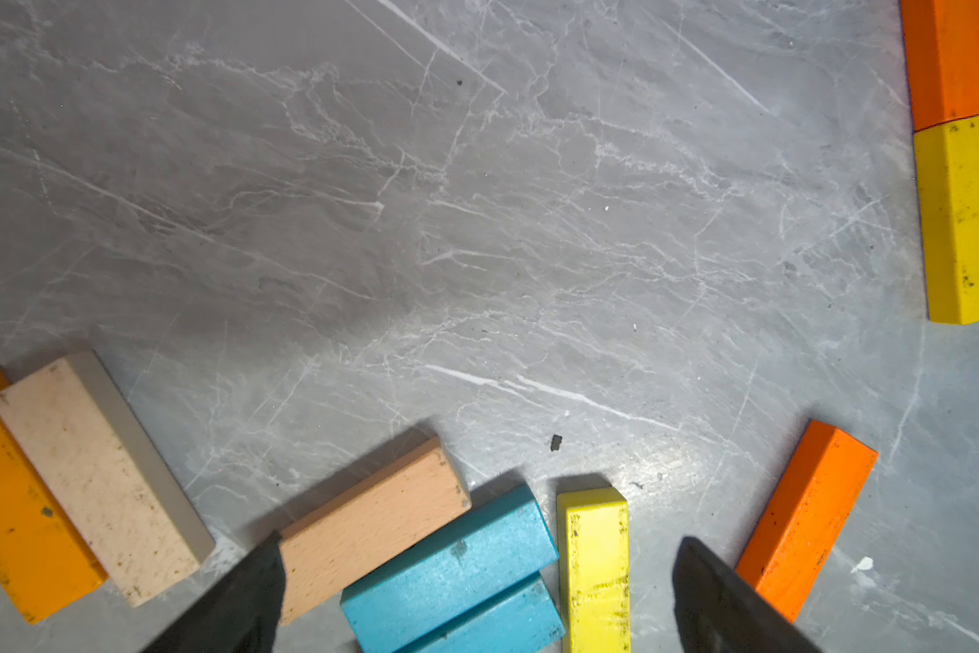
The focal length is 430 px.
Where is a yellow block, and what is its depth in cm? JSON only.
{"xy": [594, 516], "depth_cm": 18.6}
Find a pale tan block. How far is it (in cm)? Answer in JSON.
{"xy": [67, 416], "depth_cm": 15.3}
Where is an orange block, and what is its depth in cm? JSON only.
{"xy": [831, 464], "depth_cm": 20.2}
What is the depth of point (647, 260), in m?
0.20
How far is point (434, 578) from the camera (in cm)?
17.7
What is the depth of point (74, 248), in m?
0.16
